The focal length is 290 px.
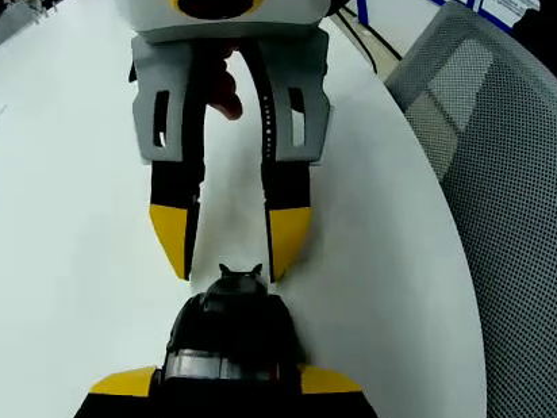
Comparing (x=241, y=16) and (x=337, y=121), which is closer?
(x=241, y=16)

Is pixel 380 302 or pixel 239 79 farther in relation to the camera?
pixel 239 79

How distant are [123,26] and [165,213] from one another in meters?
0.562

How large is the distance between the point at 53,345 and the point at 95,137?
20.6 cm

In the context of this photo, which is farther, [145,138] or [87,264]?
[87,264]

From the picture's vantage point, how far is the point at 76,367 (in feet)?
0.423

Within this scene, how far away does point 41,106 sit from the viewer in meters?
0.288

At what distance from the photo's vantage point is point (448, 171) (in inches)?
10.55

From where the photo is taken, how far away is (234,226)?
20.0 cm

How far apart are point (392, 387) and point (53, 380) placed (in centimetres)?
22.6

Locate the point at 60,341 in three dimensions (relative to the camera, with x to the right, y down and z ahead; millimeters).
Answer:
(-144, 87, 136)

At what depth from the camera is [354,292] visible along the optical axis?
182mm

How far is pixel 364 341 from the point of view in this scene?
0.539ft

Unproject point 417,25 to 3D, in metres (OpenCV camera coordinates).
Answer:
(1.152, -1.467, 1.748)

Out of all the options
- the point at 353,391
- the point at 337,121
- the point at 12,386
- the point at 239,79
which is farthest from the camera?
the point at 239,79

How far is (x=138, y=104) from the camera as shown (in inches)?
4.90

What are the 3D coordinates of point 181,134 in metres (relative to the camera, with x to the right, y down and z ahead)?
(-0.045, -0.037, 0.130)

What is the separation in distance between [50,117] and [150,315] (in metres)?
0.305

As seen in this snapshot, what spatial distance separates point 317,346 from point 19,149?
14.92 inches

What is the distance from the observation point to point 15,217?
18.5cm

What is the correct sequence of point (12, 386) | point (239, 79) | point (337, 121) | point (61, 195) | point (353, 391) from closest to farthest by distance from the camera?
point (353, 391), point (12, 386), point (61, 195), point (337, 121), point (239, 79)

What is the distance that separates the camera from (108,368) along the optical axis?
0.438 ft

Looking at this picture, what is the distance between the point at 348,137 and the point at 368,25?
3.037 meters
